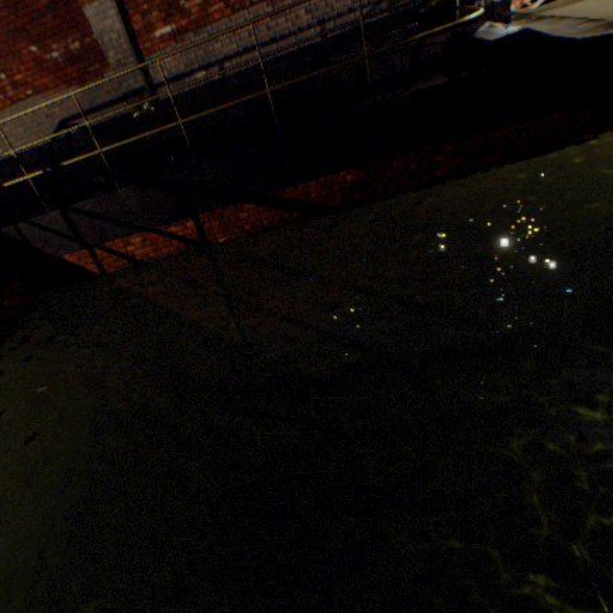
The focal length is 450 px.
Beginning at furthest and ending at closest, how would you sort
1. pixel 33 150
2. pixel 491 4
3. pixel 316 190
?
pixel 33 150, pixel 491 4, pixel 316 190

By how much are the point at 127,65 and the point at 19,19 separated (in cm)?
186

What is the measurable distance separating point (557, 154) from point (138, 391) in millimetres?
7963

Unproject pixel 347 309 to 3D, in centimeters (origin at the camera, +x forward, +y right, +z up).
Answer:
(800, 64, -12)

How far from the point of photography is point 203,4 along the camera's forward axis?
7602 mm

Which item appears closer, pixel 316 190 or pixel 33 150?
pixel 316 190

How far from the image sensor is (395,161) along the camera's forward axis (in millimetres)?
6751

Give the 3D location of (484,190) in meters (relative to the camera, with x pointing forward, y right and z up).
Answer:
(7.03, 2.45, 1.56)

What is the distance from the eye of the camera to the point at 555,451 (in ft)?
23.4

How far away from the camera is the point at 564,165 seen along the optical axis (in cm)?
691

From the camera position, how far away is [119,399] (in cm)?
898

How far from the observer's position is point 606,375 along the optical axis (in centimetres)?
781

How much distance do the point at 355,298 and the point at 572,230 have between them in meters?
3.27

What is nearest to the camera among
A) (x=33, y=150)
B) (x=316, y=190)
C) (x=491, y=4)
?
(x=316, y=190)

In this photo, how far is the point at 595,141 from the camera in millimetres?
6571

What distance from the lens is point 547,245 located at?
7531 mm

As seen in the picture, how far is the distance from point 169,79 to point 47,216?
127 inches

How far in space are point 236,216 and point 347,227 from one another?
5.62 ft

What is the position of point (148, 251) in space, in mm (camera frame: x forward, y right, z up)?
(7274, -2624, 853)

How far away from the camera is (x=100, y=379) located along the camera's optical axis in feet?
28.5

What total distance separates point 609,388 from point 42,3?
35.7 ft
